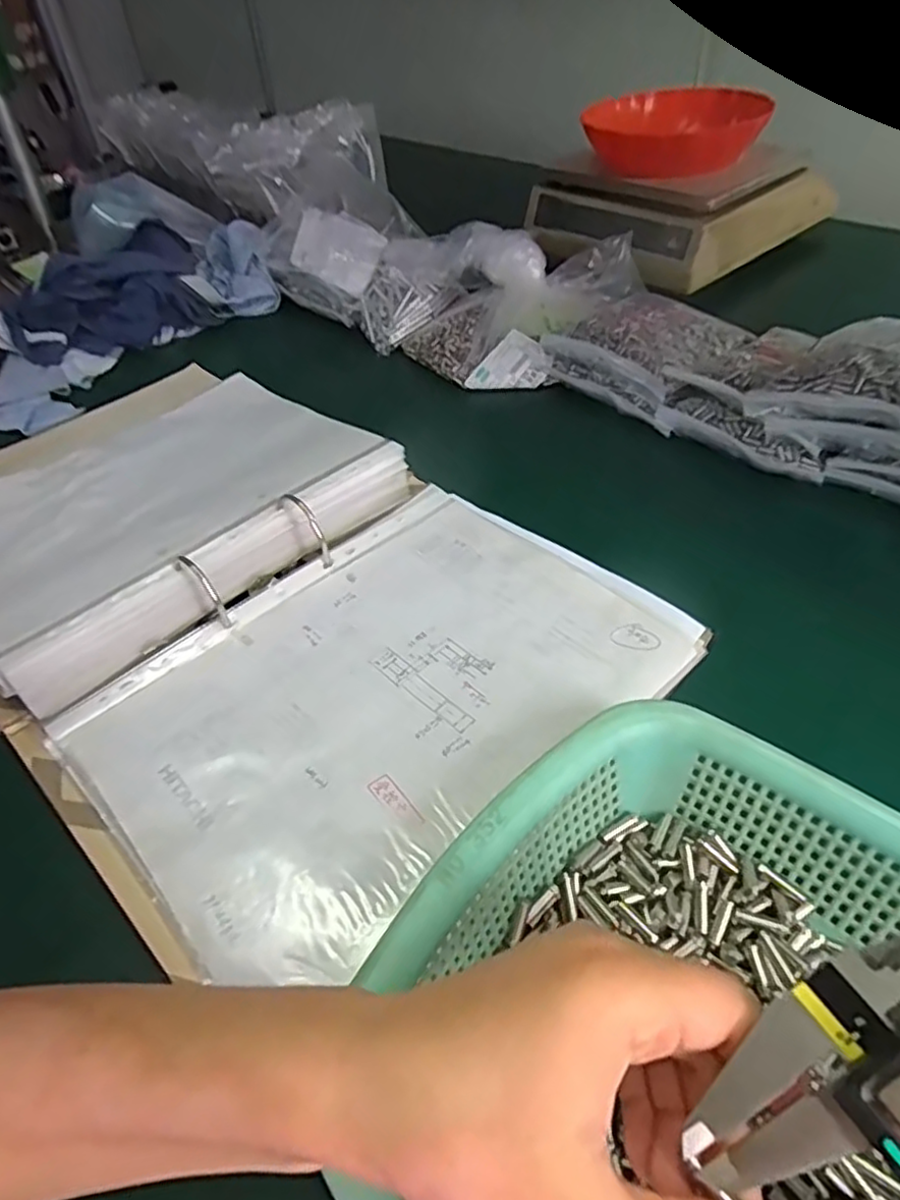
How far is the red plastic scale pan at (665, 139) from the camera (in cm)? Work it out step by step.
Opposite edges: (581, 125), (774, 111)
True size ≈ 23.2 cm
Apparent size = √((774 − 581)² + (125 − 111)²) = 194 px
Focal length ≈ 670 px
Depth = focal length × true size / apparent size = 670 × 23.2 / 194 = 80.1 cm
